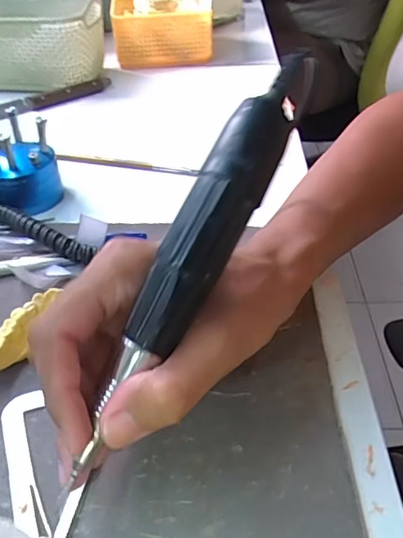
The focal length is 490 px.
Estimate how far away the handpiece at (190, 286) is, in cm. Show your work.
Endpoints: (303, 52), (69, 487)
True size ≈ 18.9 cm
Size in the image = √((303 - 69)² + (487 - 52)²) = 494 px
Distance from the camera = focal length · true size / size in the image = 490 · 18.9 / 494 = 18.7 cm
